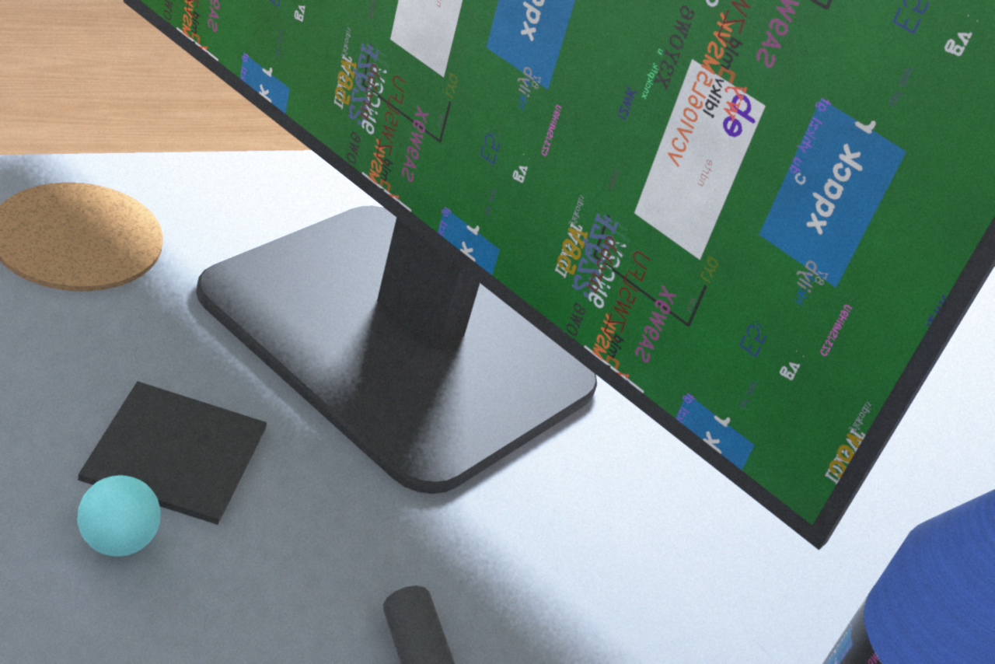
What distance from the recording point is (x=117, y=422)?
29.03 inches

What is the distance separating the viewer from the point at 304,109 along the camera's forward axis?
32.34 inches

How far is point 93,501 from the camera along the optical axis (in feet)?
2.15

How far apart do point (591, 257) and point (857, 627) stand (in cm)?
23.9

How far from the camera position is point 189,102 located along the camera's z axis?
212.1cm

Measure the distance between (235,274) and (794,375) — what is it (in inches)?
14.53

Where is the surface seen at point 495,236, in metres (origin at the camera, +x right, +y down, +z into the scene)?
(-0.001, -0.053, 0.750)

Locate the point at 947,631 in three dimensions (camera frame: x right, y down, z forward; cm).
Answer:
(17.1, 11.4, 51.4)

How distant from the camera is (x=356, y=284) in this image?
86.5 cm

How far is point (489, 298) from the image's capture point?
887mm

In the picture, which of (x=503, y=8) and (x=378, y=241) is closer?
(x=503, y=8)

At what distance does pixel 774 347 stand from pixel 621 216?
0.336ft

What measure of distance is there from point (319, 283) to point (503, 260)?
0.16 metres

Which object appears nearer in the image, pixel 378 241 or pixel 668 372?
pixel 668 372

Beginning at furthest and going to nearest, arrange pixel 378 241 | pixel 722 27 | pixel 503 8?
1. pixel 378 241
2. pixel 503 8
3. pixel 722 27

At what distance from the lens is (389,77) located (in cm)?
76.1

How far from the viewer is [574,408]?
83.1 cm
